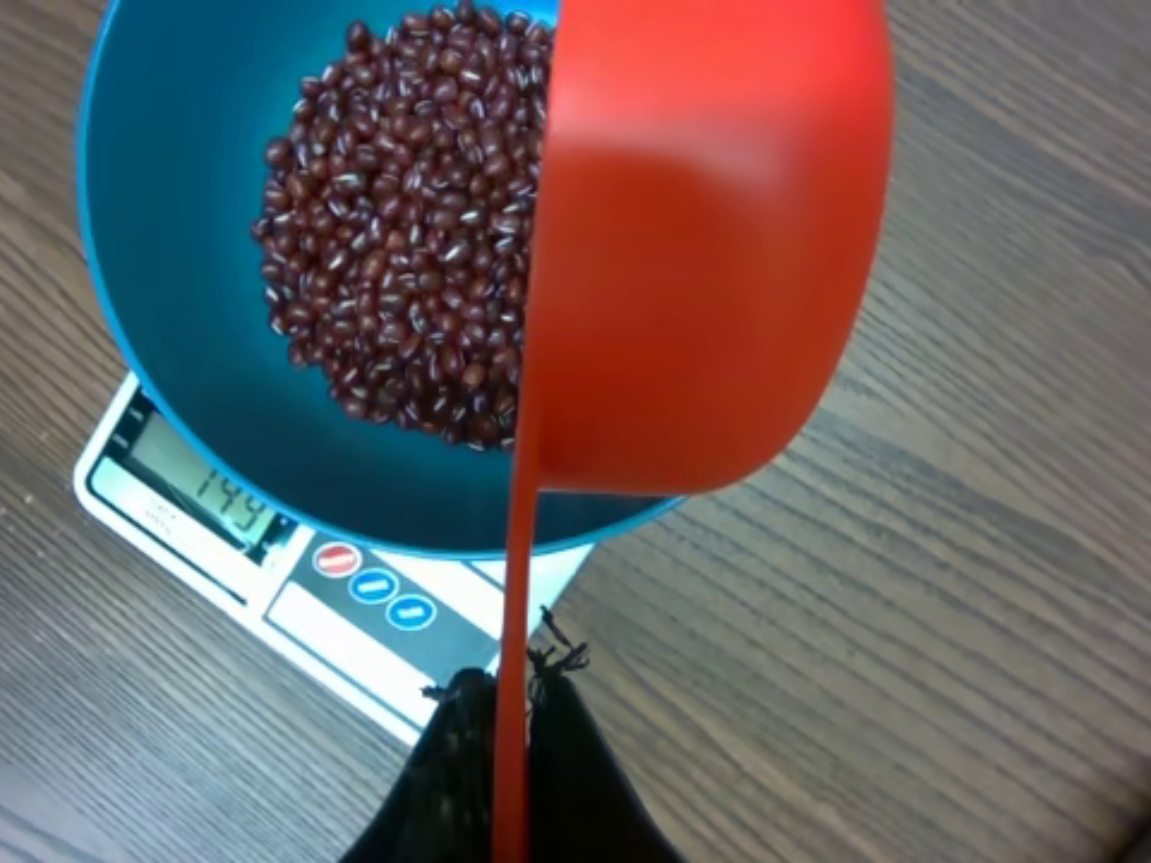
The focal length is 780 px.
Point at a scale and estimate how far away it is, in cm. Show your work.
Location: (380, 619)
Edge pixels: (89, 439), (477, 665)
Size in the image = √((477 - 89)² + (665 - 439)²) = 449 px
True size ≈ 14.5 cm
Depth = focal length · true size / size in the image = 780 · 14.5 / 449 = 25.2 cm
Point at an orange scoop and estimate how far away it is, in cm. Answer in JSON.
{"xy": [720, 99], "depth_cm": 7.8}
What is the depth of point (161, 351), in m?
0.17
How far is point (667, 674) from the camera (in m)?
0.26
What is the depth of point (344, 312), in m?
0.21
